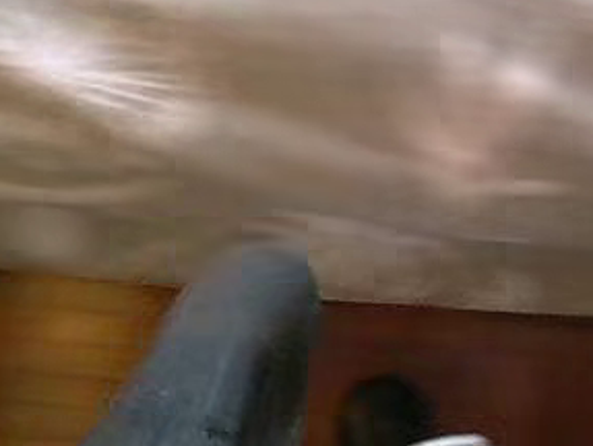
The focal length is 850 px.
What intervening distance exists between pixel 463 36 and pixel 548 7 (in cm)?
2.5

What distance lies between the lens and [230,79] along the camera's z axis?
24.7cm

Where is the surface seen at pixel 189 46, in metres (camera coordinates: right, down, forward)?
(-0.030, -0.050, 0.246)

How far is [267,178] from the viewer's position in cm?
26.3

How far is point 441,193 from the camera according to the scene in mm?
257

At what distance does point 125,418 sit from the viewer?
0.07 metres

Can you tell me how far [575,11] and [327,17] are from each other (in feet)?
0.23

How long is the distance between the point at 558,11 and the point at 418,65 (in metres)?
0.04

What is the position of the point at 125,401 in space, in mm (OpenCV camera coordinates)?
(-14, 14, 69)

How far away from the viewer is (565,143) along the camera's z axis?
9.33 inches

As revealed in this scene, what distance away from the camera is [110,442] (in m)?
0.07

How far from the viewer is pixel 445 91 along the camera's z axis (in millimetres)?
236

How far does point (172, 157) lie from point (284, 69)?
0.05m

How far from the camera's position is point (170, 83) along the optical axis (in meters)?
0.25

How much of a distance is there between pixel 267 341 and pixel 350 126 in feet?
0.58

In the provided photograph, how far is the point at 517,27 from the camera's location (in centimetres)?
22.6

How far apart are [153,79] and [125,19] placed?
0.02 metres

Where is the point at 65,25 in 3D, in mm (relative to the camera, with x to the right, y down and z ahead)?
(-64, -56, 250)
